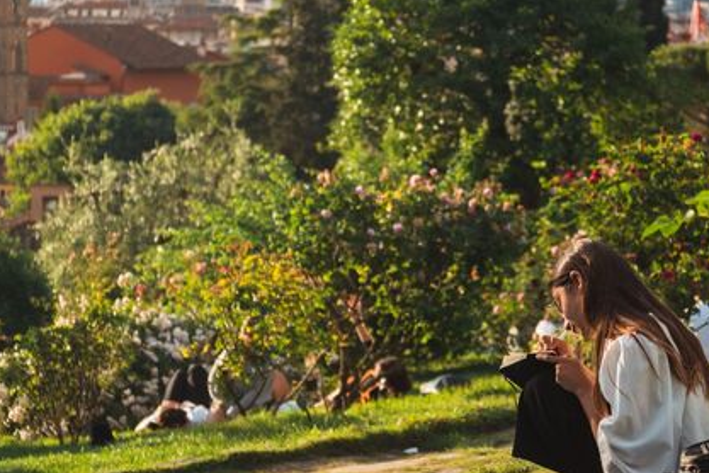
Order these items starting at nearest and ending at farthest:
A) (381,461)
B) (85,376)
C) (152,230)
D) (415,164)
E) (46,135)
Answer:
(381,461) < (85,376) < (415,164) < (152,230) < (46,135)

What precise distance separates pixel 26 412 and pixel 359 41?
1276 cm

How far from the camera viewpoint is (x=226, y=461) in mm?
9442

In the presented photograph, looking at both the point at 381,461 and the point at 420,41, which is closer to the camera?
the point at 381,461

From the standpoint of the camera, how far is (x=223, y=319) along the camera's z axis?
12.2m

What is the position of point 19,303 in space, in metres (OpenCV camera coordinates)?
(-3.94, 0.79, 24.18)

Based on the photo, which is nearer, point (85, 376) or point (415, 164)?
point (85, 376)

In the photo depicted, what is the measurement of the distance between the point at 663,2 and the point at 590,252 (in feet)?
144

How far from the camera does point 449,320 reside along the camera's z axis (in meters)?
13.3

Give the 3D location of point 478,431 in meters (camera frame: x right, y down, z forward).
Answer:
(0.61, 0.96, 10.06)

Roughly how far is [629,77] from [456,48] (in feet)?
7.22

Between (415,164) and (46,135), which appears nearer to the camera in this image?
(415,164)

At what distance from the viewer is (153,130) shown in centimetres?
6774

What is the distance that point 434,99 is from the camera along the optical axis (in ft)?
79.2

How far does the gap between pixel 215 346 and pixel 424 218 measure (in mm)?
1558

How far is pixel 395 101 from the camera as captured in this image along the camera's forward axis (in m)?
24.4

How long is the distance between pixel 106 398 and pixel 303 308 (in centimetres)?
235

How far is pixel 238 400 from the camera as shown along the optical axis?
12.4 metres

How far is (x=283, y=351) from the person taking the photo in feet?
40.6

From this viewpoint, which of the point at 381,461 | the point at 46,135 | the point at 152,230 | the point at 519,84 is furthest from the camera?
the point at 46,135

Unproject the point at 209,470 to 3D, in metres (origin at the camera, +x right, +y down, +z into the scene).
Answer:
(-0.66, 1.07, 9.37)

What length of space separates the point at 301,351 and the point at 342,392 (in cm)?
47

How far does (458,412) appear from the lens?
10.4 meters
